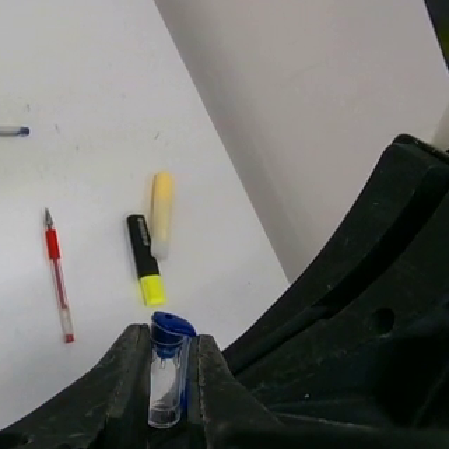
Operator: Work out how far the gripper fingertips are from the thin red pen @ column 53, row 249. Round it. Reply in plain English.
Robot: The gap is 17 inches.
